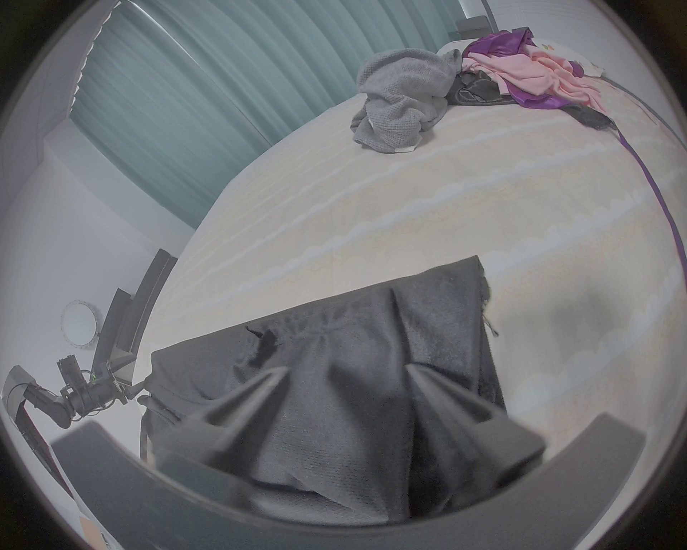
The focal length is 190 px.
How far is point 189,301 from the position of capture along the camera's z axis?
0.339 metres

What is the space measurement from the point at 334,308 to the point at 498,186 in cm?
16.9

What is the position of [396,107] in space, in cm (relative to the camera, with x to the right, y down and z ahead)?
(6.3, -19.5, 16.5)

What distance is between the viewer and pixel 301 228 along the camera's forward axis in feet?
0.739

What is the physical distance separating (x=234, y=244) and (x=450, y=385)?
0.388 metres

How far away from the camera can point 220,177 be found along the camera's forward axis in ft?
4.787

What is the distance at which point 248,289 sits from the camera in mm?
219

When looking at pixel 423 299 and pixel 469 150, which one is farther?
pixel 469 150

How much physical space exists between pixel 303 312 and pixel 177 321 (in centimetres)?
40.6

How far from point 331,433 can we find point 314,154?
469 mm

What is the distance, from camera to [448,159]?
0.524 feet

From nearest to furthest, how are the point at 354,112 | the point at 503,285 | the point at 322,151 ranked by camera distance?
the point at 503,285, the point at 322,151, the point at 354,112

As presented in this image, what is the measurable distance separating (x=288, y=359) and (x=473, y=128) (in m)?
0.329

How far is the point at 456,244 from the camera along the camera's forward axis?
4.54 inches

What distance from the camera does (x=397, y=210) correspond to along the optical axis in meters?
0.158

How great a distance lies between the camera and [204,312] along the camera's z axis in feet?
0.877

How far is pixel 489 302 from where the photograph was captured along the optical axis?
88mm

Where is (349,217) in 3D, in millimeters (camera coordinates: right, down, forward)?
(7, -59, 187)

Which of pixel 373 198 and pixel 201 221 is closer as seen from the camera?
pixel 373 198

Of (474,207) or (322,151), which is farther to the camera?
(322,151)

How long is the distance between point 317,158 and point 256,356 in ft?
1.222

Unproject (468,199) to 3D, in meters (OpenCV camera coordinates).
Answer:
(0.102, -0.060, 0.126)

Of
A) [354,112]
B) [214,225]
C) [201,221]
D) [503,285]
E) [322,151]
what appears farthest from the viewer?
[201,221]
